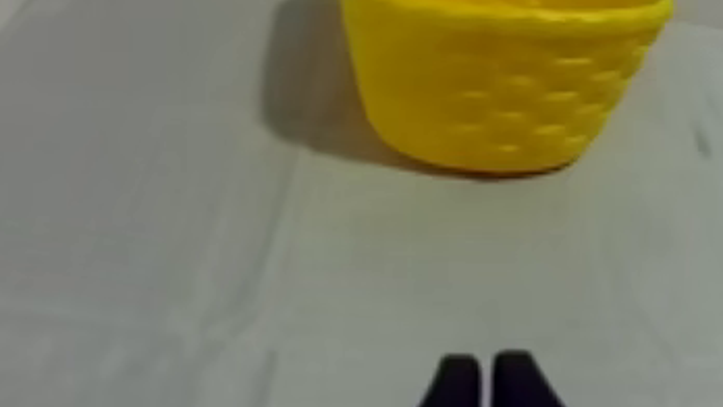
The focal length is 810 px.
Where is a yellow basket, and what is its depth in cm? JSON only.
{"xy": [516, 73], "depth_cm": 41.5}
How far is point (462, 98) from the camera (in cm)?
42.6
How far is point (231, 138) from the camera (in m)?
0.471
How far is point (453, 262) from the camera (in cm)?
41.4
